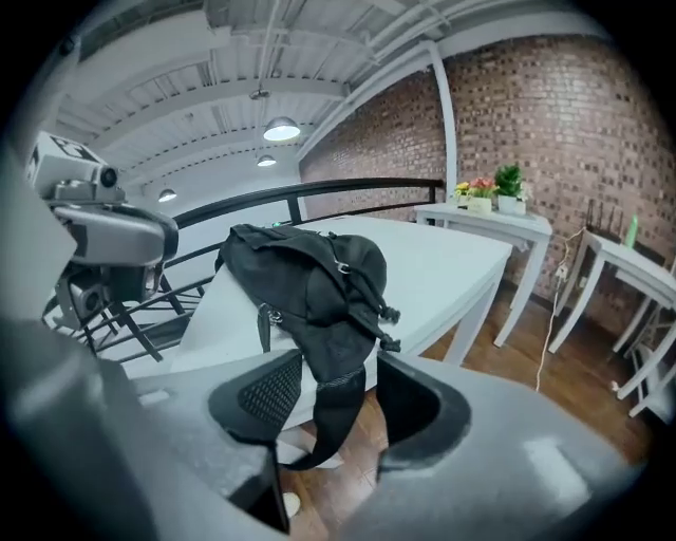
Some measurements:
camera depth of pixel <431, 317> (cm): 13.8
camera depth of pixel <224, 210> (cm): 73.7
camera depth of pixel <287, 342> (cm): 13.4
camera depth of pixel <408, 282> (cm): 19.8
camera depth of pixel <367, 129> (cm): 204.2
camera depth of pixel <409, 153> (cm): 166.2
